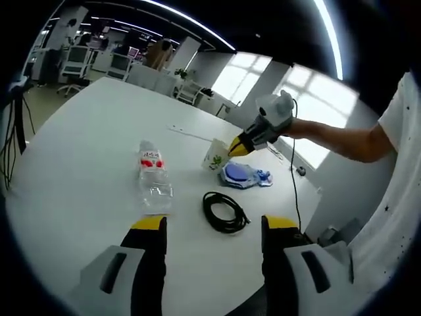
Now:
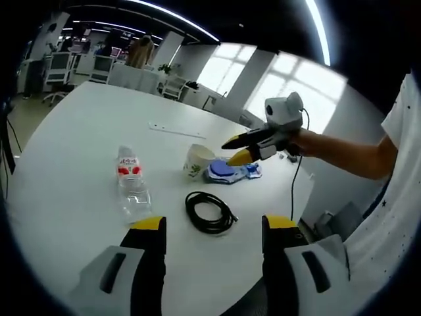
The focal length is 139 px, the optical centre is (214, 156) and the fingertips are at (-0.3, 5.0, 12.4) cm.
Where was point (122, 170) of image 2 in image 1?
[146, 163]
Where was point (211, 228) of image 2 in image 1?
[225, 228]
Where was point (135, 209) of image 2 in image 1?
[156, 201]
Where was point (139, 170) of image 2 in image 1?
[161, 164]
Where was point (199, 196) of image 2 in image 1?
[215, 196]
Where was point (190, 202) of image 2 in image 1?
[207, 201]
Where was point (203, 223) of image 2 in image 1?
[218, 222]
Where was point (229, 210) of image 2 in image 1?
[243, 213]
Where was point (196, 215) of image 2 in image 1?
[212, 214]
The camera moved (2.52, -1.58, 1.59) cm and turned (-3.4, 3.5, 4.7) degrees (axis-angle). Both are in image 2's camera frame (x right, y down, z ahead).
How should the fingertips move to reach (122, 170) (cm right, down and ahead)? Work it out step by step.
In image 1: (146, 163)
Lens distortion: too large to triangulate
Depth by eye: about 20.5 cm
Right of the camera: about -16.1 cm
Down from the camera: about 2.5 cm
From the fingertips = (right, down, depth) - fingertips = (-16.1, 2.5, 20.5) - (-0.3, 5.0, 12.4) = (-15.8, -2.5, 8.1) cm
Would closing now pinch that exact spot? no
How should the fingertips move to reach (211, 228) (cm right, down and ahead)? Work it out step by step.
In image 1: (225, 228)
Lens distortion: too large to triangulate
Depth by eye: about 25.6 cm
Right of the camera: about -0.6 cm
Down from the camera: about 14.7 cm
From the fingertips = (right, down, depth) - fingertips = (-0.6, 14.7, 25.6) - (-0.3, 5.0, 12.4) = (-0.3, 9.7, 13.2) cm
Would closing now pinch that exact spot? no
